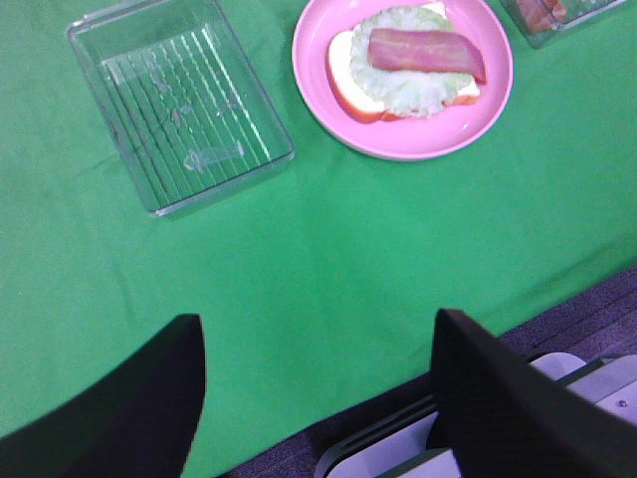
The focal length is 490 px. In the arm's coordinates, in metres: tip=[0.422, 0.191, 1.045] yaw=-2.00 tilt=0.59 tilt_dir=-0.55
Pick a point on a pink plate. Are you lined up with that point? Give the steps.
Pink plate: at (405, 139)
Where the gripper would land: (279, 332)
Gap right in the image ≈ 0.115 m
Gap up in the image ≈ 0.180 m
Image right, in the arm's axes = (cos(yaw), sin(yaw)) = (cos(-2.00), sin(-2.00)) = (-0.416, -0.909)
Image up, in the arm's axes = (-sin(yaw), cos(yaw)) = (0.909, -0.416)
Move = gap right * image right + gap up * image up = 0.115 * (-0.416, -0.909) + 0.180 * (0.909, -0.416) = (0.116, -0.179) m
Goal = tip + move = (0.422, 0.191) + (0.116, -0.179) = (0.538, 0.012) m
Length of the move = sqrt(0.116^2 + (-0.179)^2) = 0.213 m
Lined up (within 0.02 m)? 0.213 >= 0.02, so no
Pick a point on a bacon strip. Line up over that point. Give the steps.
Bacon strip: at (434, 50)
Where the gripper would land: (279, 332)
Gap right in the image ≈ 0.140 m
Gap up in the image ≈ 0.263 m
Image right, in the arm's axes = (cos(yaw), sin(yaw)) = (cos(-2.00), sin(-2.00)) = (-0.416, -0.909)
Image up, in the arm's axes = (-sin(yaw), cos(yaw)) = (0.909, -0.416)
Move = gap right * image right + gap up * image up = 0.140 * (-0.416, -0.909) + 0.263 * (0.909, -0.416) = (0.181, -0.237) m
Goal = tip + move = (0.422, 0.191) + (0.181, -0.237) = (0.603, -0.046) m
Length of the move = sqrt(0.181^2 + (-0.237)^2) = 0.298 m
Lined up before moving (within 0.02 m)? 0.298 >= 0.02, so no
